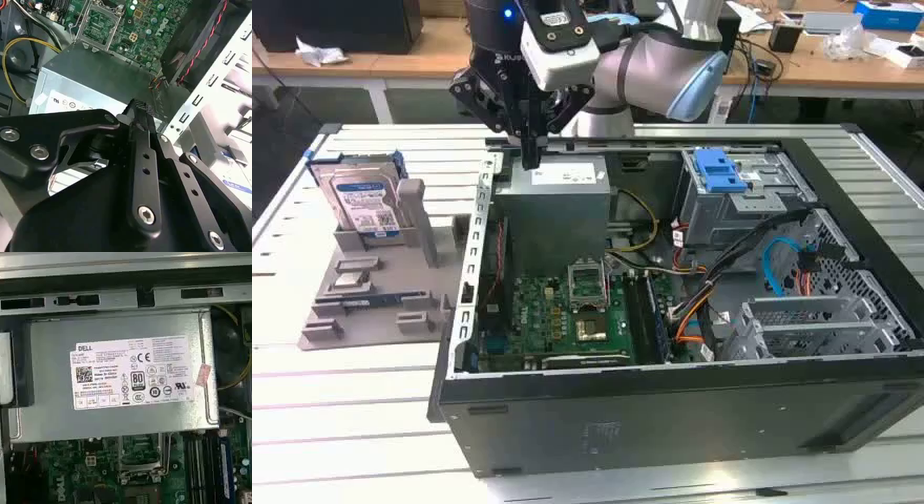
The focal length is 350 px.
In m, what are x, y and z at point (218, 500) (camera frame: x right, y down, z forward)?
(0.093, 0.125, 0.369)

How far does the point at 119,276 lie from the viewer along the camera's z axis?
0.695 ft

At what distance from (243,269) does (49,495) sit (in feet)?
0.890

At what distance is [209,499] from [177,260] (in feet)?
0.857

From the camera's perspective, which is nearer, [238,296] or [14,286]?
[14,286]

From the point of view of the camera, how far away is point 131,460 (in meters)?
0.365

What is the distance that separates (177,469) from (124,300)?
0.221 m

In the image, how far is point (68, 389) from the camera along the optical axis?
0.216 m

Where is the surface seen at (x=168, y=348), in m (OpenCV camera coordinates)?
(0.027, -0.019, 0.228)

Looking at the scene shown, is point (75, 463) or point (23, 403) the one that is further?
point (75, 463)

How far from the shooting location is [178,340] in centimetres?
22.9

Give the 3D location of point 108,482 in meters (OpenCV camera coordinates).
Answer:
(-0.018, 0.108, 0.357)

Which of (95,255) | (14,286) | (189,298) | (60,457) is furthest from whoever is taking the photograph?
(95,255)

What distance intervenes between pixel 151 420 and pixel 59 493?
6.93 inches

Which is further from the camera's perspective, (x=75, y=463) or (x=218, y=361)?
(x=218, y=361)

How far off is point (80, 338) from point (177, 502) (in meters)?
0.233

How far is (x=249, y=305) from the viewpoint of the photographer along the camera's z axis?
0.776 feet

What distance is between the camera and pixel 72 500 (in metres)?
0.351

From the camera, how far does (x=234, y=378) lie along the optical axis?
39.2cm

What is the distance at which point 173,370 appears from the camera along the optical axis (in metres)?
0.228

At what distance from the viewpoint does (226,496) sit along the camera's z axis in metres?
0.363

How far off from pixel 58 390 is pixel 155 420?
6.5cm

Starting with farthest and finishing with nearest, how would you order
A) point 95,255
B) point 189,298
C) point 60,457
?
point 95,255
point 60,457
point 189,298
